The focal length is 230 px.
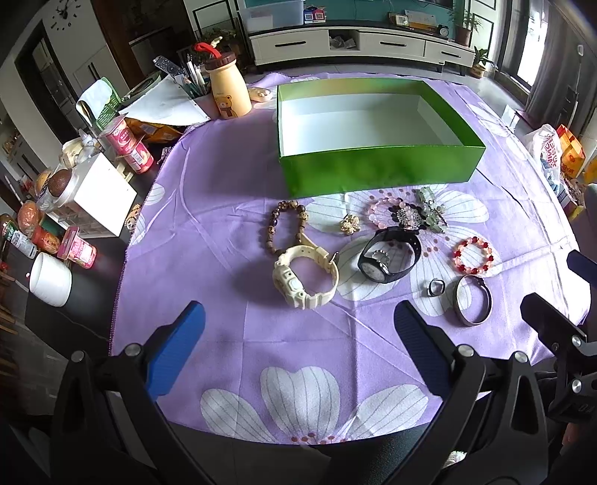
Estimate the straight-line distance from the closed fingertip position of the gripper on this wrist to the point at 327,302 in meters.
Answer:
0.104

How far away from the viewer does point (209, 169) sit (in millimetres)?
344

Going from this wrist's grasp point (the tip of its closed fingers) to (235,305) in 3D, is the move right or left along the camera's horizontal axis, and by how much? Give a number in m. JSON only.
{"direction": "left", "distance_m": 0.068}

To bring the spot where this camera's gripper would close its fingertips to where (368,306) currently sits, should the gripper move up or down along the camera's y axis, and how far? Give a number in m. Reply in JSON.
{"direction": "down", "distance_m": 0.035}

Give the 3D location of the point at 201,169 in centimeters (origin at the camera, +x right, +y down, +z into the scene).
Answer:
(-16.2, -11.1, 34.8)

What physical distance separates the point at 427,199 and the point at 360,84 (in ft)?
0.775

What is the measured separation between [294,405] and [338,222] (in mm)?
206

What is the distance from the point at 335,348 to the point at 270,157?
10.96 inches

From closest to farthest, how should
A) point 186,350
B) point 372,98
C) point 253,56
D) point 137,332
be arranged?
point 186,350 → point 137,332 → point 372,98 → point 253,56

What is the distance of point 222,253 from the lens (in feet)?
0.870

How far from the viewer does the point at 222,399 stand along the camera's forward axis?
0.598 feet

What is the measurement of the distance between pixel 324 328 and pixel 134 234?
0.317 m

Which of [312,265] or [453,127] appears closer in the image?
[312,265]

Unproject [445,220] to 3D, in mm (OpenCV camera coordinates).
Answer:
(190, -21, 251)

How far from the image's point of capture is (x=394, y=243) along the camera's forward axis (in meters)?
0.247

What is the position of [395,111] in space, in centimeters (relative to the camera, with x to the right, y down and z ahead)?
(18.9, -24.3, 36.9)

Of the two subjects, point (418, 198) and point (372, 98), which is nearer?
point (418, 198)

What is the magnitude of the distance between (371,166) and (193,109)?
1.209ft

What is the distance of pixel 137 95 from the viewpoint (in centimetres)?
36.3

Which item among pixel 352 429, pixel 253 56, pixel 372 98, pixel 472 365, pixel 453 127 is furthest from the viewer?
pixel 253 56

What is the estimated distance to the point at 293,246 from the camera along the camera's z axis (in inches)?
10.18

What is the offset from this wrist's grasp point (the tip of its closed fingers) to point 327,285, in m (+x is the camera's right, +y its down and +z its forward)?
(0.030, 0.017, 0.103)

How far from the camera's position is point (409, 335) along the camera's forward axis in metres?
0.091

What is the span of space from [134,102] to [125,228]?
0.307 metres

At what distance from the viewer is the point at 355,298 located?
0.223 metres

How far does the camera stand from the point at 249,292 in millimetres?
238

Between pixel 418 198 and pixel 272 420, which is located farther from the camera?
pixel 418 198
